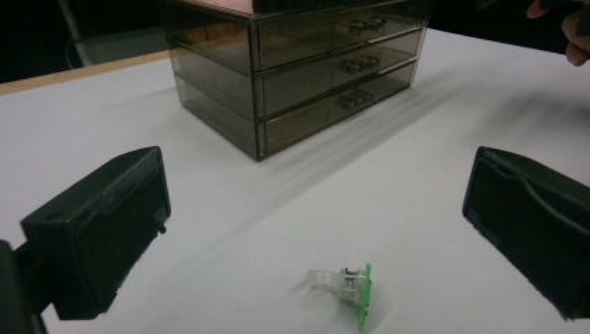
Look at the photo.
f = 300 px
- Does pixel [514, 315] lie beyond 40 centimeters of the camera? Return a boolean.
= false
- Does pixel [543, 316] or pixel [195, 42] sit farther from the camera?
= pixel [195, 42]
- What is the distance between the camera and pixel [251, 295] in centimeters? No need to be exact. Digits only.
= 15
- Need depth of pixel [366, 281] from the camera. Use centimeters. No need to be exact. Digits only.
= 14
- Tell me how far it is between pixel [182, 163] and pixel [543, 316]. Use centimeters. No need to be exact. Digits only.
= 24
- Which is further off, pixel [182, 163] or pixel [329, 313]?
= pixel [182, 163]
